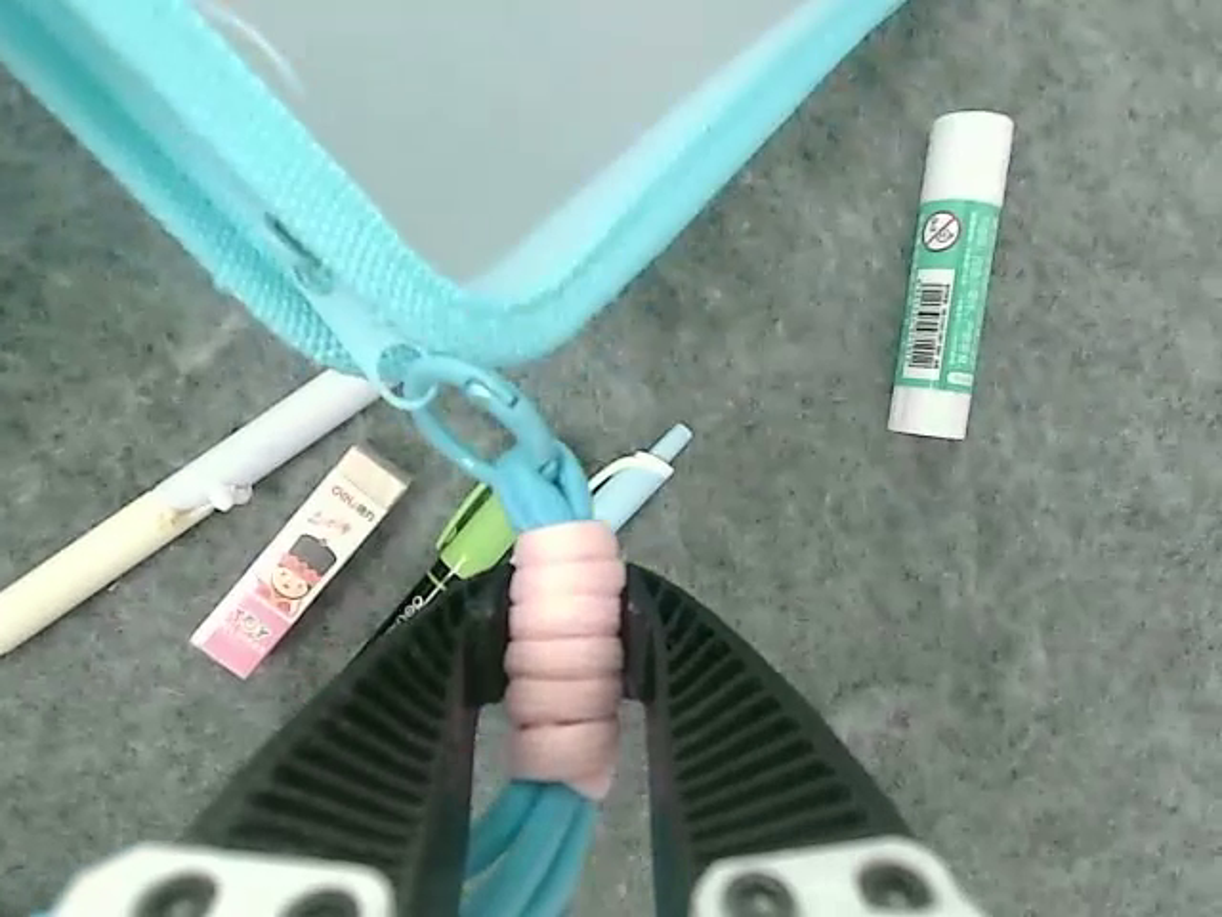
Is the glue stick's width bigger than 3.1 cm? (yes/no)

no

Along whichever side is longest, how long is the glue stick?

8.2 cm

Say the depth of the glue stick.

21.8 cm

